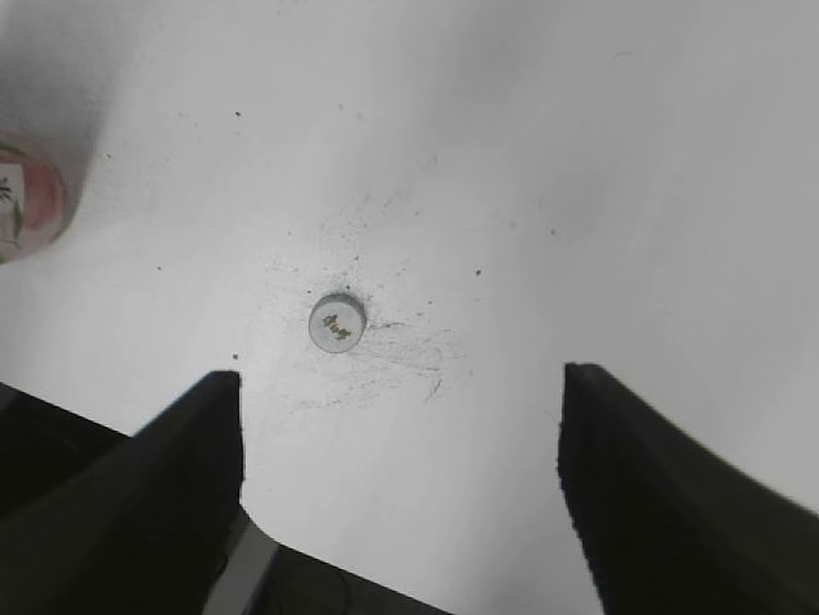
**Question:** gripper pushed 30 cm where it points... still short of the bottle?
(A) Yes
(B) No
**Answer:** B

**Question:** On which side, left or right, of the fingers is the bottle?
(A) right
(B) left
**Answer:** B

